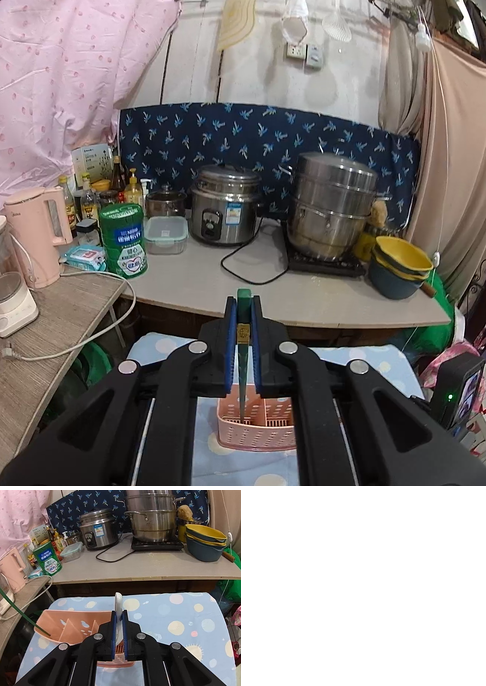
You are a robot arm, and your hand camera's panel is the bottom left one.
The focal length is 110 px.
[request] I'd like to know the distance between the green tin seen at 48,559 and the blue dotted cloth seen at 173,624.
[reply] 651 millimetres.
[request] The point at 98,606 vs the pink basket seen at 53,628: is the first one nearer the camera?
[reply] No.
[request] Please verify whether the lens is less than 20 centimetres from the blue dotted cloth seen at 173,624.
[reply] No.
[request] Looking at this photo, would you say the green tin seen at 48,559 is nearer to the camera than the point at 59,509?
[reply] Yes.
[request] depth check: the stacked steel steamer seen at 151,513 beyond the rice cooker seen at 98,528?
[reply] No.
